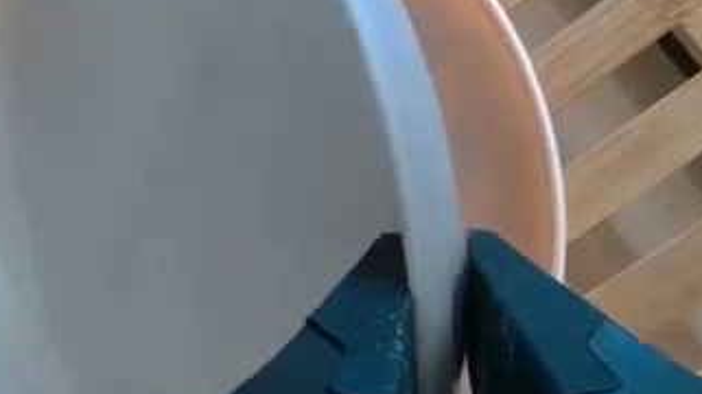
How far must I translate sideways so my jaws align with the pale pink plate located at (519, 165)?
a: right 0.02 m
b: left 0.02 m
Answer: a
Guess how far the pale pink plate located at (519, 165) is from the lens.
a: 0.24 m
b: 0.15 m
c: 0.10 m
Answer: b
how far in front of the tool tip is the beige plate located at (162, 123), along the approach
a: 0.03 m
b: 0.05 m
c: 0.10 m
Answer: b
